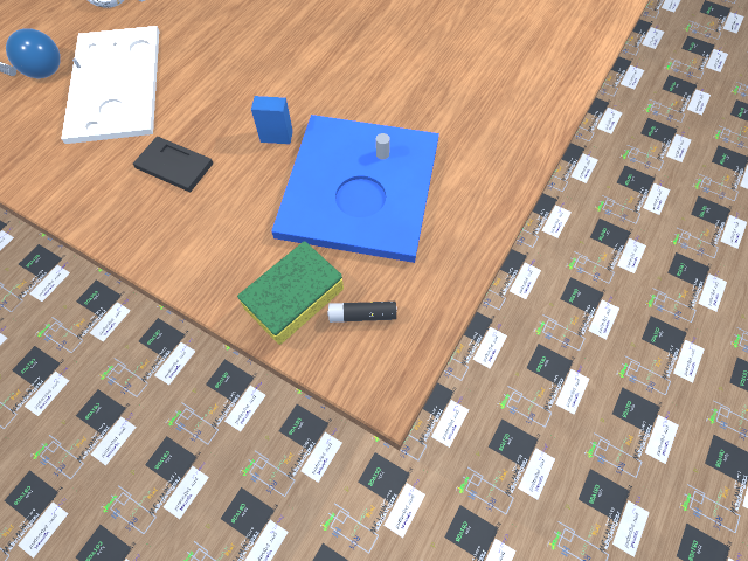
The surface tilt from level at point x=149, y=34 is 1 degree.
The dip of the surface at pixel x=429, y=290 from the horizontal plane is 0 degrees.
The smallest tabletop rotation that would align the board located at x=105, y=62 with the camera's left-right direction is 82 degrees.
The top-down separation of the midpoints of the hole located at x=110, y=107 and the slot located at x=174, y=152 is 11.3 cm.
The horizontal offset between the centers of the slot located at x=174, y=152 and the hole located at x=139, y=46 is 19.1 cm.
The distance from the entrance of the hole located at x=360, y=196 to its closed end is 0.6 cm.
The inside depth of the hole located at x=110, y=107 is 0.4 cm.
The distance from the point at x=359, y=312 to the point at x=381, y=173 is 16.9 cm.
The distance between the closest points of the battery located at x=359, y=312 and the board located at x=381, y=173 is 5.1 cm.
